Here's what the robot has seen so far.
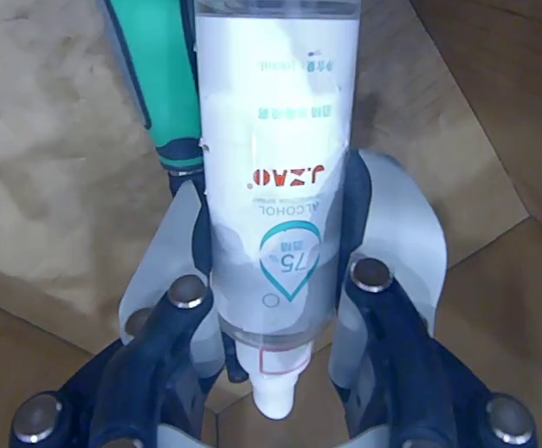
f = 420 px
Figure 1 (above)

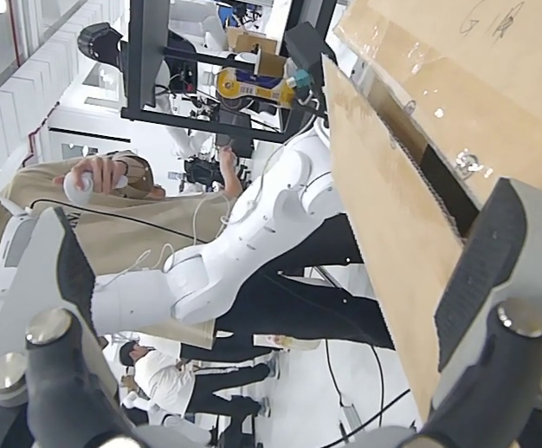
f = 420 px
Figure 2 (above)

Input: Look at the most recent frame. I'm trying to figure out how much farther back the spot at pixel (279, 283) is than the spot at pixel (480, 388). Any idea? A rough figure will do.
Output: 799 mm
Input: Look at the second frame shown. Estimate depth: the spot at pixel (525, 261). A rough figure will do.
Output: 77 mm
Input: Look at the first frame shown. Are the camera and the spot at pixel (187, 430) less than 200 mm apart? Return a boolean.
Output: True
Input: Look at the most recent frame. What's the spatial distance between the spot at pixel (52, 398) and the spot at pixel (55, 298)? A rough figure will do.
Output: 24 mm
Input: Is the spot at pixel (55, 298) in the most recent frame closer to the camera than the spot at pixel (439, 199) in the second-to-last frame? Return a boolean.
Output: True
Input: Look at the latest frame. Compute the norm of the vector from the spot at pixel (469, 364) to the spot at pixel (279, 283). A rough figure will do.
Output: 799 mm
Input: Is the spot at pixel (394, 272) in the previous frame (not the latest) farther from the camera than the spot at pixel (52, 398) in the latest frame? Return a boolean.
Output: True
